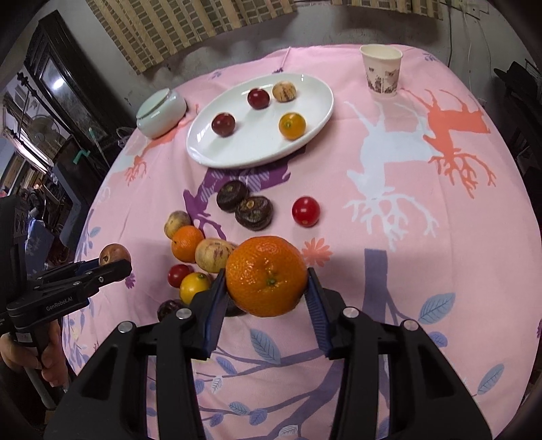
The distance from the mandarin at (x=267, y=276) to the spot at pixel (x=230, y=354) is 0.151 m.
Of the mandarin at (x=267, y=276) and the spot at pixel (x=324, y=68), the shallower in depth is the mandarin at (x=267, y=276).
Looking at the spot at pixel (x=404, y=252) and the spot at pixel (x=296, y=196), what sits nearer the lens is the spot at pixel (x=404, y=252).
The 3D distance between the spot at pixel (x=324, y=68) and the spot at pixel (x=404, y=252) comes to 0.393 m.
